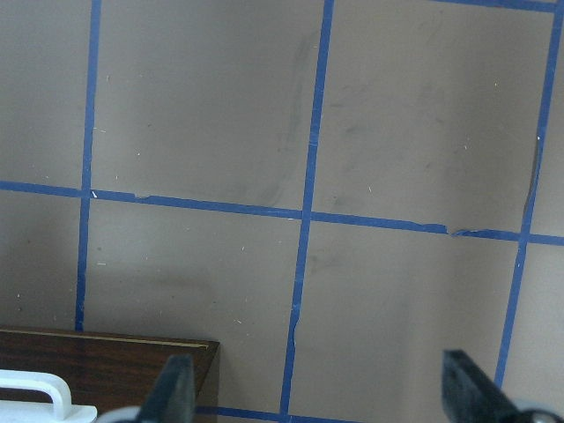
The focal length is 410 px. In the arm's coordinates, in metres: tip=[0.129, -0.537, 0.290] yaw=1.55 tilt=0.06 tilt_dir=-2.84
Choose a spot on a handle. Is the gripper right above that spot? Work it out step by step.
Handle: at (49, 383)
Spot straight below the gripper: (301, 251)
Gap right in the image ≈ -0.187 m
Gap up in the image ≈ -0.070 m
Image right, in the arm's axes = (cos(yaw), sin(yaw)) = (cos(1.55), sin(1.55)) = (0.021, 1.000)
Image up, in the arm's axes = (-sin(yaw), cos(yaw)) = (-1.000, 0.021)
Move = gap right · image right + gap up · image up = -0.187 · (0.021, 1.000) + (-0.070) · (-1.000, 0.021) = (0.066, -0.188) m
New position = tip + move = (0.129, -0.537) + (0.066, -0.188) = (0.195, -0.725) m
Distance to move = √(0.066² + (-0.188)²) = 0.199 m
Lined up (within 0.02 m)? 0.199 ≥ 0.02, so no
